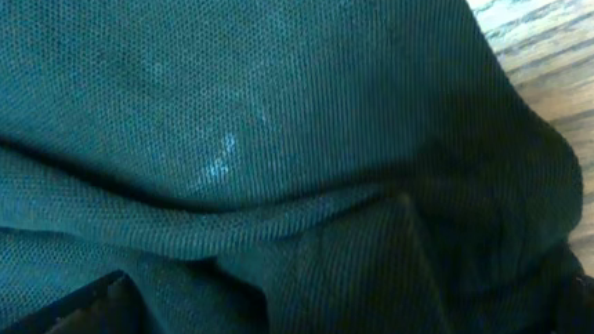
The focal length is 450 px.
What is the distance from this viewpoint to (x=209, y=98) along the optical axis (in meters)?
0.09

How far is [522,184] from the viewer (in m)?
0.09

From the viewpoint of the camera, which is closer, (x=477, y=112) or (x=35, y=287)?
(x=477, y=112)

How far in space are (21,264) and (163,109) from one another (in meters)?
0.05

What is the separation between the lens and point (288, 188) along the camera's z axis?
94 mm

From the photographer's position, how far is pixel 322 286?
8.8 cm

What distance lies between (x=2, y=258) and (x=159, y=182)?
1.66 inches

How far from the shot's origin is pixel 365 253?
0.284 feet

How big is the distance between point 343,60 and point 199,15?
0.03 meters

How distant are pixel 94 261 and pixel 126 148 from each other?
0.089 feet

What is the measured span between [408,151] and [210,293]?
0.05 metres

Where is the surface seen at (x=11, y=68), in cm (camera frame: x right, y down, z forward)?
(-5.8, -2.0, 9.7)

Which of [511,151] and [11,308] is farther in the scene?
[11,308]

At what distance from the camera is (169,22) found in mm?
93

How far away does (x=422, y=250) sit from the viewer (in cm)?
8.6

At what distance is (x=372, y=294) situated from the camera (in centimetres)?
8.6

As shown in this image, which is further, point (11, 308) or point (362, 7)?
point (11, 308)

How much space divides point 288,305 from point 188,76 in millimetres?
50

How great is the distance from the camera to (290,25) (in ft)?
0.29

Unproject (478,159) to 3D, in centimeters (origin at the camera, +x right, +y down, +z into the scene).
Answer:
(3.7, -0.1, 8.9)

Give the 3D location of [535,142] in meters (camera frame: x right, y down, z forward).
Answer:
(0.048, -0.005, 0.085)
